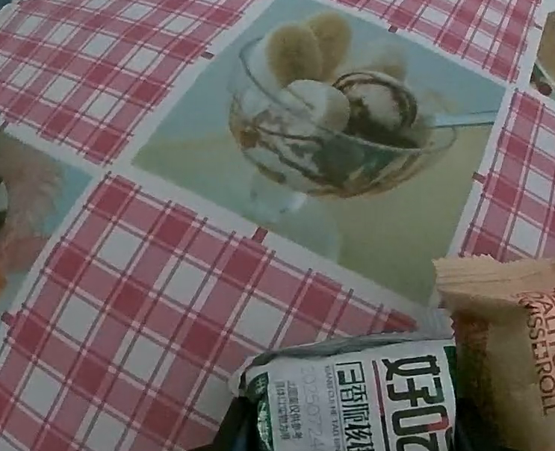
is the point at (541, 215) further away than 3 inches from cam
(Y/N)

Y.

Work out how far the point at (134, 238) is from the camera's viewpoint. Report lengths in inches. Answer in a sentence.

The point at (134, 238) has a depth from the camera of 5.8 inches.

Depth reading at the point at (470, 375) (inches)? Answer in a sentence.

The distance from the camera to the point at (470, 375) is 4.4 inches.

